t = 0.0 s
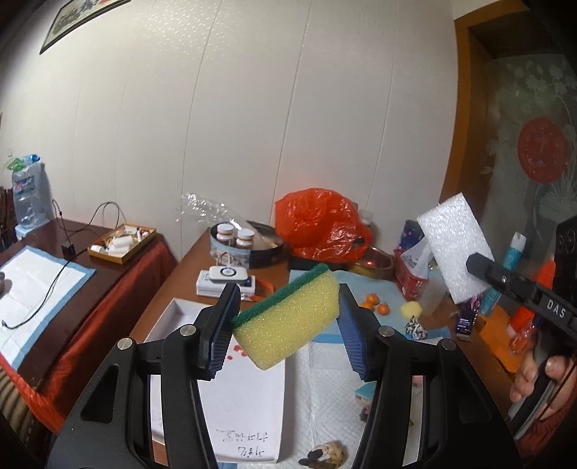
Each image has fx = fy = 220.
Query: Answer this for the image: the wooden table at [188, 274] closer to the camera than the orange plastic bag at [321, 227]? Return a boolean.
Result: True
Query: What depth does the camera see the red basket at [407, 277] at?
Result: 649 mm.
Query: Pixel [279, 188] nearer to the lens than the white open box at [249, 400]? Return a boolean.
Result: False
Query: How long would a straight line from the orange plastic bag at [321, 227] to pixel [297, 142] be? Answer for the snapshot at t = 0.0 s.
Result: 357 mm.
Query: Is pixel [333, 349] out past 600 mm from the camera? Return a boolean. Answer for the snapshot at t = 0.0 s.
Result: False
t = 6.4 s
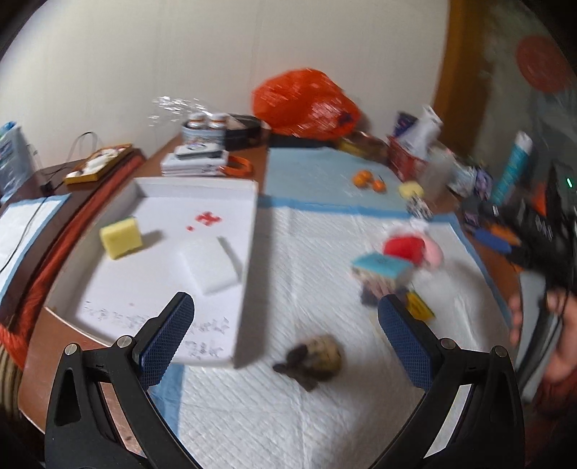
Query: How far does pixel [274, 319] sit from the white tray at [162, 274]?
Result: 155 mm.
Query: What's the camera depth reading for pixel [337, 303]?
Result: 261 mm.
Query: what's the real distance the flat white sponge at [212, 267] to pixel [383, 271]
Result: 205 mm.
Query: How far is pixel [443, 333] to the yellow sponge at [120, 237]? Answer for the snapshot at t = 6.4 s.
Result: 467 mm.
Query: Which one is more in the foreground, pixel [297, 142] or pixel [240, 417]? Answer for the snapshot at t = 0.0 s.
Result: Pixel [240, 417].
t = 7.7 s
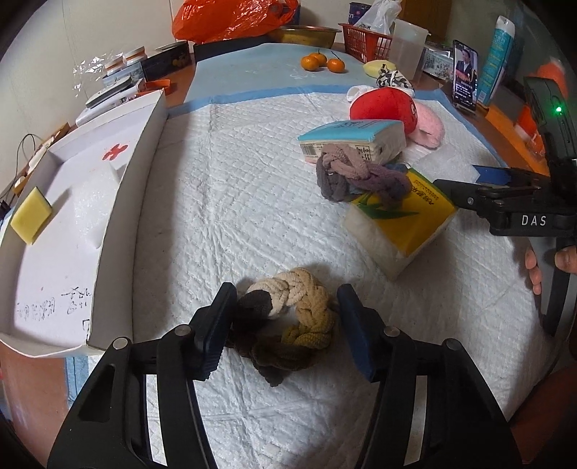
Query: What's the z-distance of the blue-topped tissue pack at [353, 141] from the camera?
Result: 127 mm.
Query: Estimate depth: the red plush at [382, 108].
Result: 150 mm.
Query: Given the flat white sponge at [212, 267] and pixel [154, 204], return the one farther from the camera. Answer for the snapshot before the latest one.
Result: Pixel [154, 204].
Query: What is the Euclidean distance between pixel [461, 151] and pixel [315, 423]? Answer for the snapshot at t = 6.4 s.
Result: 1141 mm.
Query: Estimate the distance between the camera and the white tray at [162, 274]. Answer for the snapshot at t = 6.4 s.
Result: 254 mm.
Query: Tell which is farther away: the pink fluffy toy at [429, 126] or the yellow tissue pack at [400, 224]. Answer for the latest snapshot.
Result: The pink fluffy toy.
